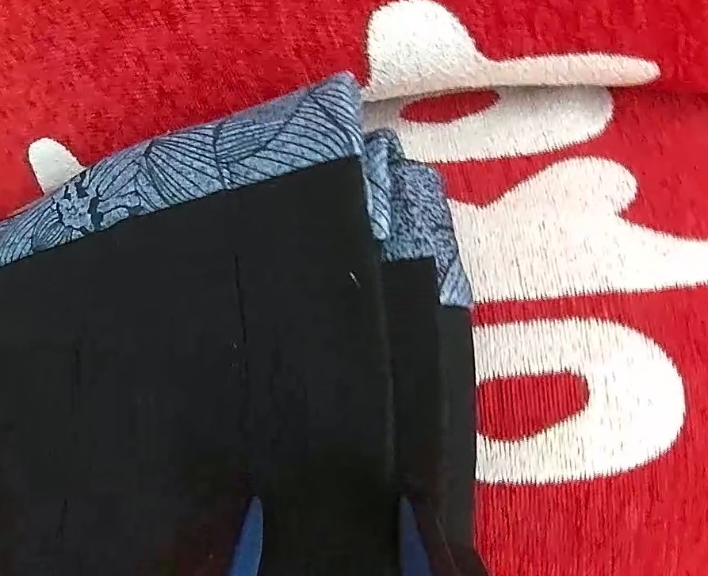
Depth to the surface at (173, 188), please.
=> 0.155 m.
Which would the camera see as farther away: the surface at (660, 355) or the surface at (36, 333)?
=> The surface at (36, 333).
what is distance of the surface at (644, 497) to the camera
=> 0.132 m.
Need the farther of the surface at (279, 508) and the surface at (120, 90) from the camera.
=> The surface at (120, 90).
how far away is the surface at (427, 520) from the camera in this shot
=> 0.094 m.
